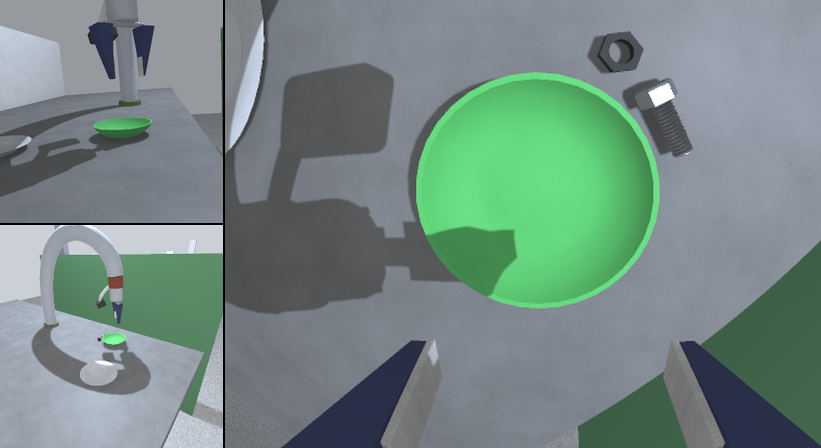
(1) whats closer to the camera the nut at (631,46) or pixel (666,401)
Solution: The nut at (631,46)
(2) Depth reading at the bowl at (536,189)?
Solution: ~196 mm
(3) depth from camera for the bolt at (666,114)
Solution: ~169 mm
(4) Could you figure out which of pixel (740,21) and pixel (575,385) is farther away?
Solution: Pixel (575,385)
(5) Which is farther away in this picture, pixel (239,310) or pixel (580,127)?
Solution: Pixel (239,310)
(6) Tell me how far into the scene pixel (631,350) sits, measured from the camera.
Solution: ~232 mm
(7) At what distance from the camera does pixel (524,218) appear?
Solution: ~202 mm
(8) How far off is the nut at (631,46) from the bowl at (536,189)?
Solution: ~88 mm
